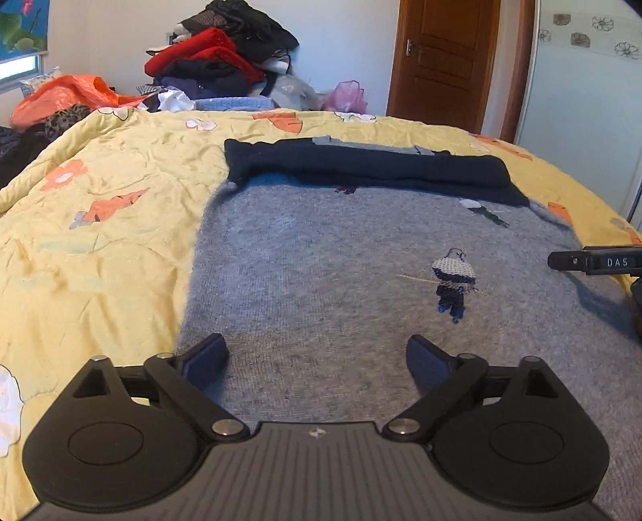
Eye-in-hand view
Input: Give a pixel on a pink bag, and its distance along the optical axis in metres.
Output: 345,96, 1.805 m
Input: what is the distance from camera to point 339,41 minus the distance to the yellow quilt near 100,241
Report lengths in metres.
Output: 1.582
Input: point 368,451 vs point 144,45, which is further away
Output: point 144,45
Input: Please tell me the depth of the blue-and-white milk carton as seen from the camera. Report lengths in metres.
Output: No blue-and-white milk carton in this image
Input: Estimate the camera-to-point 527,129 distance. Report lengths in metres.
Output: 1.089
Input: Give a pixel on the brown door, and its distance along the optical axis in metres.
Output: 441,60, 1.826 m
